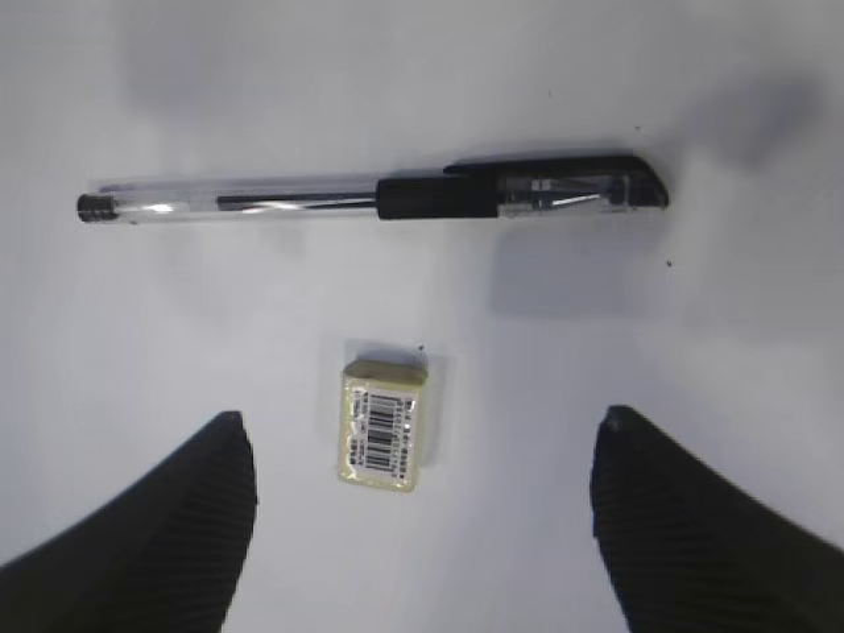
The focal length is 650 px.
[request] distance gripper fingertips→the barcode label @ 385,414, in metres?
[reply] About 0.051 metres straight-line.
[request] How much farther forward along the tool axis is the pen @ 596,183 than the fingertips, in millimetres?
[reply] Roughly 47 millimetres.
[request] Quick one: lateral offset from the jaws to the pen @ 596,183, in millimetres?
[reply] Something like 42 millimetres to the right.
